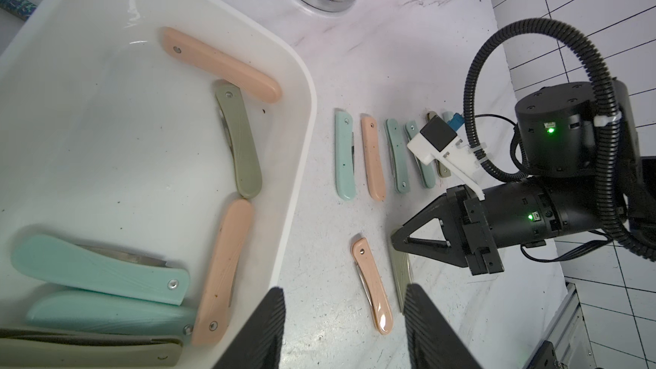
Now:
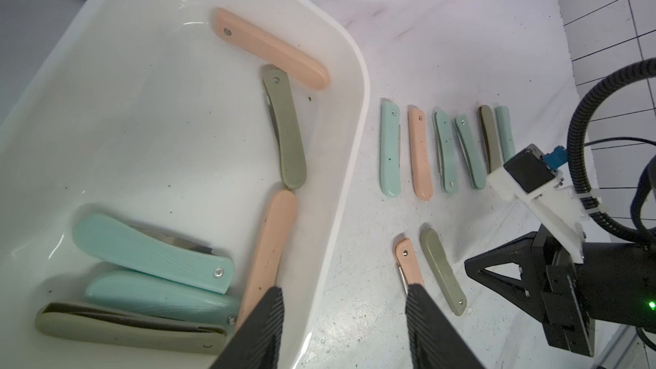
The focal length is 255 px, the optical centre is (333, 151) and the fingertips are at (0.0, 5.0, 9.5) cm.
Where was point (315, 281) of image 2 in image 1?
[268, 282]
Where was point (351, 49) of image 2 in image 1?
[298, 64]
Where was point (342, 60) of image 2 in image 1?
[291, 74]
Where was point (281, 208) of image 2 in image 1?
[238, 217]
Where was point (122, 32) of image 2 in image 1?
[64, 53]
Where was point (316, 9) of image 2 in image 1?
[262, 29]
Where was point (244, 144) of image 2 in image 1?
[197, 157]
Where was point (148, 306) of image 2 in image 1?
[97, 324]
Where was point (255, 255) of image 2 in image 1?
[211, 265]
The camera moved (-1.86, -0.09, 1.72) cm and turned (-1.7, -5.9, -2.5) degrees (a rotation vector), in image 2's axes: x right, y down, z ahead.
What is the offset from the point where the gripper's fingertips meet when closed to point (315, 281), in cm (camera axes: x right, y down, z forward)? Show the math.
Match in image 1: (268, 282)
Lens distortion: small
Without the rotation = (268, 282) rotated by (1.7, 5.9, 2.5) degrees = (291, 268)
Shift in x = 291 - 315 = -24 px
Pixels from centre = 291 - 333 = -42 px
Depth = (focal length · move right - pixels from centre · move ahead) / shift = (255 · (-1.86) - (-42) · 1.72) / (-24) = (-474.3 - (-72.24)) / (-24) = -402.06 / (-24) = 16.8 cm
Right of the camera ≈ -1.2 cm
Down from the camera ≈ 8.0 cm
Offset = (right, down, depth) - fingertips = (-1.2, 8.0, 16.8) - (0.0, 5.0, 9.5) = (-1.2, 3.0, 7.3) cm
Would the fingertips close on that exact spot? no
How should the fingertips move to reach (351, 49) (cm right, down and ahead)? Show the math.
Match in image 1: (298, 64)
Lens distortion: small
Without the rotation = (298, 64) rotated by (1.7, 5.9, 2.5) degrees = (328, 55)
Shift in x = 328 - 351 = -23 px
Pixels from centre = 328 - 333 = -5 px
Depth = (focal length · move right - pixels from centre · move ahead) / shift = (255 · (-1.86) - (-5) · 1.72) / (-23) = (-474.3 - (-8.6)) / (-23) = -465.7 / (-23) = 20.2 cm
Right of the camera ≈ 1.4 cm
Down from the camera ≈ -7.6 cm
Offset = (right, down, depth) - fingertips = (1.4, -7.6, 20.2) - (0.0, 5.0, 9.5) = (1.4, -12.6, 10.7) cm
Would the fingertips close on that exact spot? no
